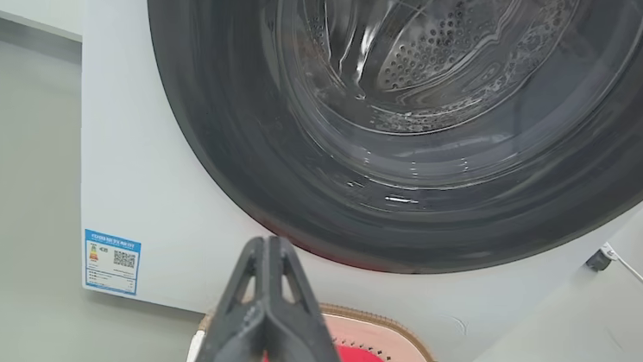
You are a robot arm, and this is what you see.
> Calculate the distance from the surface at x=321, y=34 to the surface at x=595, y=223. (in mm)
approximately 330 millimetres
> How far from the camera would you say the surface at x=321, y=34 is? (in mm)
approximately 385 millimetres
> depth from camera for the surface at x=519, y=0
(in mm)
approximately 392 millimetres
> What depth would a depth sensor at the camera report for the surface at x=514, y=133? (in mm)
approximately 444 millimetres
> What depth does the camera see the surface at x=628, y=266 at? (in mm)
approximately 1302 millimetres
> How much distance lies between the surface at x=132, y=129 and the surface at x=514, y=133, point to point? (in mm)
approximately 374 millimetres
> how far away is the surface at x=595, y=223 from the camera in this shot
(in mm)
approximately 449 millimetres
